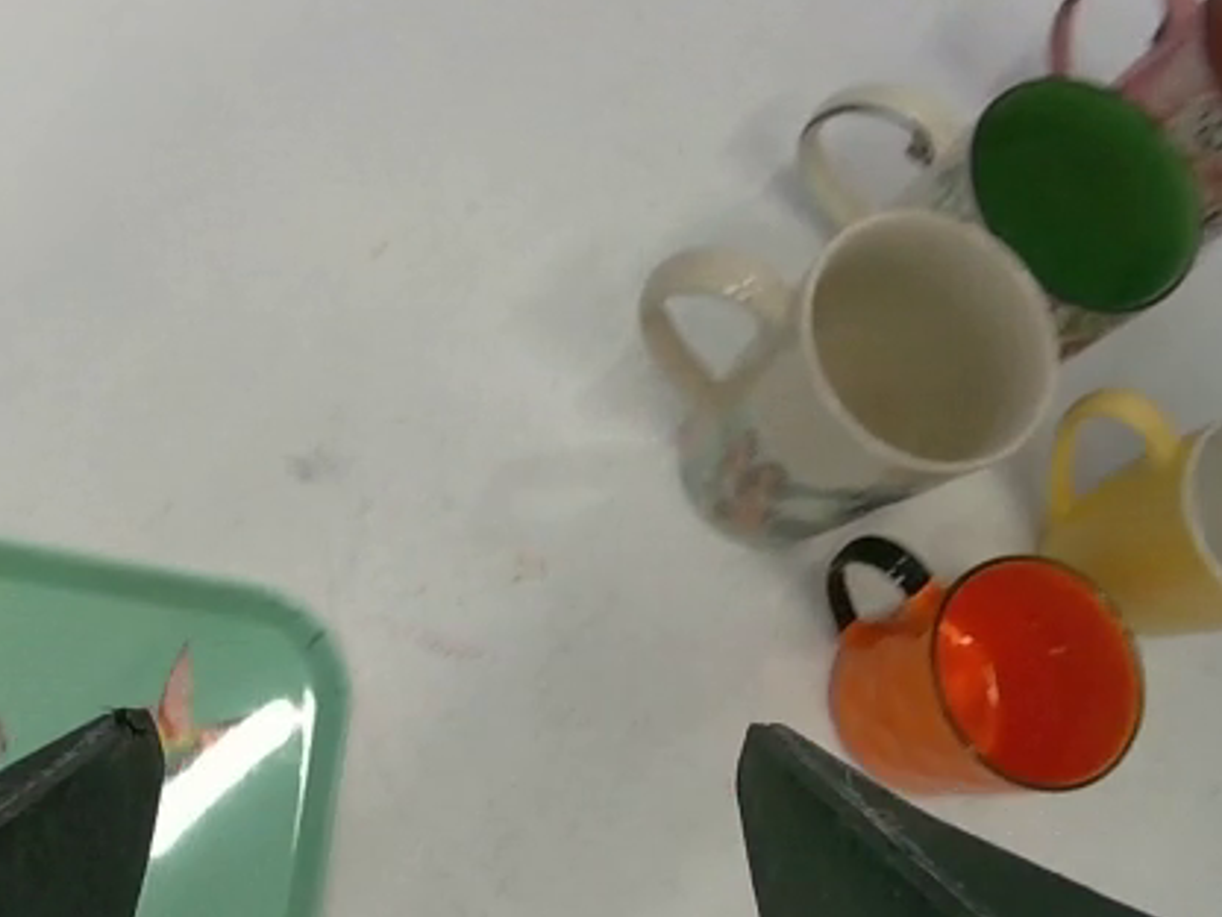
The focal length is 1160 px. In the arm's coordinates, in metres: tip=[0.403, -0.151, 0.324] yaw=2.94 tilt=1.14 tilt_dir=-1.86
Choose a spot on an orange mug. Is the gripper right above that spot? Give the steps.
Orange mug: pixel (1000, 680)
Spot straight below the gripper: (316, 849)
Offset right in the picture: about 0.288 m
Offset up in the picture: about 0.076 m
Picture right, in the arm's axes = (cos(yaw), sin(yaw)) = (cos(2.94), sin(2.94)) = (-0.980, 0.200)
Picture up, in the arm's axes = (-sin(yaw), cos(yaw)) = (-0.200, -0.980)
Move = offset right * picture right + offset up * picture up = 0.288 * (-0.980, 0.200) + 0.076 * (-0.200, -0.980) = (-0.297, -0.017) m
Target = tip + move = (0.403, -0.151) + (-0.297, -0.017) = (0.106, -0.168) m
Length of the move = sqrt((-0.297)^2 + (-0.017)^2) = 0.297 m
Lined up (within 0.02 m)? 0.297 >= 0.02, so no
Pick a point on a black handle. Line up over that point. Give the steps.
Black handle: pixel (876, 554)
Spot straight below the gripper: (316, 849)
Offset right in the picture: about 0.200 m
Offset up in the picture: about 0.110 m
Picture right, in the arm's axes = (cos(yaw), sin(yaw)) = (cos(2.94), sin(2.94)) = (-0.980, 0.200)
Picture up, in the arm's axes = (-sin(yaw), cos(yaw)) = (-0.200, -0.980)
Move = offset right * picture right + offset up * picture up = 0.200 * (-0.980, 0.200) + 0.110 * (-0.200, -0.980) = (-0.218, -0.068) m
Target = tip + move = (0.403, -0.151) + (-0.218, -0.068) = (0.185, -0.219) m
Length of the move = sqrt((-0.218)^2 + (-0.068)^2) = 0.228 m
Lined up already (within 0.02 m)? 0.228 >= 0.02, so no
